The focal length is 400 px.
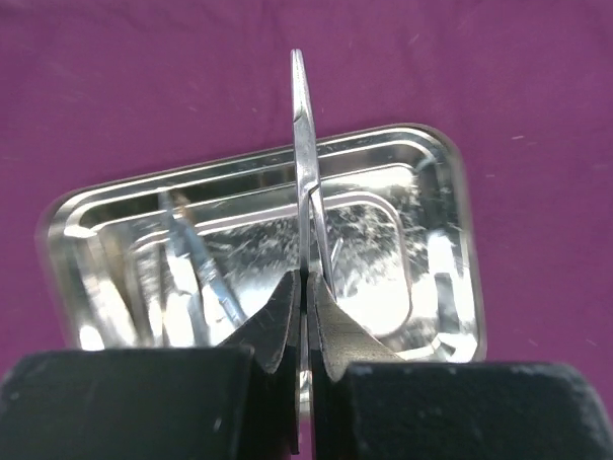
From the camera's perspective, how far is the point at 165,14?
0.223m

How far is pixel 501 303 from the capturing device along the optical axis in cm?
24.4

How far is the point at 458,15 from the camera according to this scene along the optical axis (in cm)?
22.2

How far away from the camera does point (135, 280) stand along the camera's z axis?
242mm

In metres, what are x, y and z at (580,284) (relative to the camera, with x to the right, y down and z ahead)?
(0.169, 0.034, 0.243)

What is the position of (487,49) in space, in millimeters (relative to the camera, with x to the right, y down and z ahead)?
(103, -102, 224)

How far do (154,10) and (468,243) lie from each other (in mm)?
224

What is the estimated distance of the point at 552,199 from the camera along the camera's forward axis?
236mm

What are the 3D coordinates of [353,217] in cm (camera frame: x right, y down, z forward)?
(2.7, -0.7, 23.6)

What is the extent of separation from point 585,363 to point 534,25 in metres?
0.208

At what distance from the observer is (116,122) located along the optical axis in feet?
0.758

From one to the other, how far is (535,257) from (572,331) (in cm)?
5.5

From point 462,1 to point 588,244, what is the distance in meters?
0.161

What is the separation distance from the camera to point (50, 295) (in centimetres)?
24.5

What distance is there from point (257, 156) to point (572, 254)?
199mm

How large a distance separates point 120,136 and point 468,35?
20.8 centimetres

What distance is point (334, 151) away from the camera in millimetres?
228

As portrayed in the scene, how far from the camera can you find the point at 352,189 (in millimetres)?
233

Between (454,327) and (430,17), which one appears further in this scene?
(454,327)
